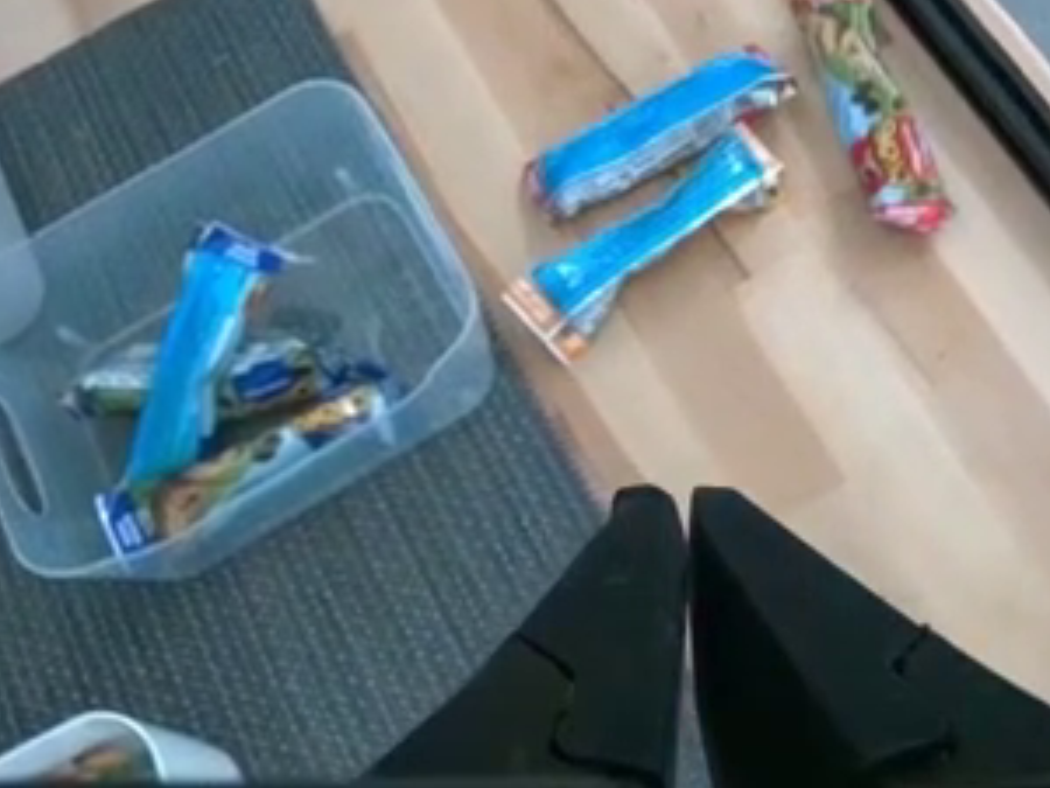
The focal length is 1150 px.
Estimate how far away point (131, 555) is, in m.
0.435
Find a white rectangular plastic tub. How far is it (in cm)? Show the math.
Pixel: (295, 173)
Edges: (113, 189), (296, 512)
Span in pixels = √((296 − 113)² + (512 − 189)²) = 371 px
Real span ≈ 15.3 cm
Depth = focal length × real span / span in pixels = 1150 × 15.3 / 371 = 47.4 cm
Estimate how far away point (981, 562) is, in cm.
45.1
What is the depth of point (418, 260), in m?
0.518
